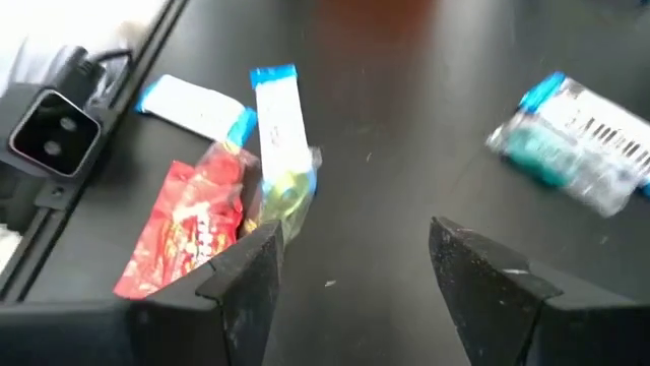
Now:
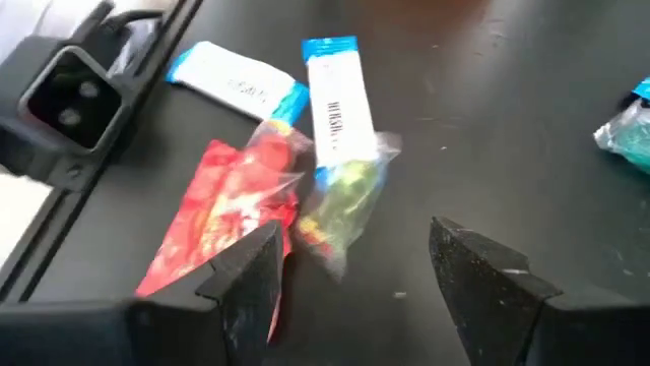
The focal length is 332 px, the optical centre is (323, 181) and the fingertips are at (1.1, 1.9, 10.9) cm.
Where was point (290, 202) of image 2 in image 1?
[238, 209]
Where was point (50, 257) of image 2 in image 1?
[40, 266]
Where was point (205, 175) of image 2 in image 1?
[169, 189]
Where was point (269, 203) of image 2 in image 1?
[218, 210]
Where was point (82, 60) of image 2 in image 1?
[61, 100]
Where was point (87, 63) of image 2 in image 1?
[66, 102]
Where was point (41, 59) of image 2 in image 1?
[25, 103]
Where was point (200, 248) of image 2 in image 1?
[165, 252]
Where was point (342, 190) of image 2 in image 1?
[279, 197]
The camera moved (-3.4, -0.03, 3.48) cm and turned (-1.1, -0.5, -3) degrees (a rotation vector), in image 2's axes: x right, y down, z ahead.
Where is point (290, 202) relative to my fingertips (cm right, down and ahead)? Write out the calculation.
Match in image 1: (238, 209)
Lens distortion: small
Corrected for the turn = (238, 209) rotated by (1.1, 0.5, 3) degrees = (240, 198)
Disparity in x = 240 − 290 = -50 px
Pixels from centre = 240 − 323 = -83 px
Depth = (focal length × move right − pixels from centre × move ahead) / disparity = (332 × (-3.4) − (-83) × 3.48) / (-50) = (-1128.8 − (-288.84)) / (-50) = -839.96 / (-50) = 16.8 cm
Right of the camera = (x − centre x) × depth / focal length = (290 − 323) × 16.8 / 332 = -1.7 cm
Down from the camera = (y − centre y) × depth / focal length = (202 − 181) × 16.8 / 332 = 1.1 cm
From the fingertips = (right, down, depth) − fingertips = (-1.7, 1.1, 16.8) − (1.1, 1.9, 10.9) = (-2.8, -0.8, 5.9) cm
Between the fingers? no
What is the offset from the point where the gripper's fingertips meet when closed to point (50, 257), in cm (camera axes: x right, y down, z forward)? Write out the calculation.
Match in image 1: (40, 266)
Lens distortion: small
Corrected for the turn = (40, 266) rotated by (1.1, 0.5, 3) degrees = (42, 244)
Disparity in y = 244 − 257 = -13 px
Pixels from centre = 244 − 181 = 63 px
Depth = (focal length × move down − pixels from centre × move ahead) / disparity = (332 × (-0.03) − 63 × 3.48) / (-13) = (-9.96 − 219.24) / (-13) = -229.2 / (-13) = 17.6 cm
Right of the camera ≈ -14.7 cm
Down from the camera ≈ 4.1 cm
From the fingertips = (right, down, depth) − fingertips = (-14.7, 4.1, 17.6) − (1.1, 1.9, 10.9) = (-15.8, 2.2, 6.7) cm
Between the fingers? no
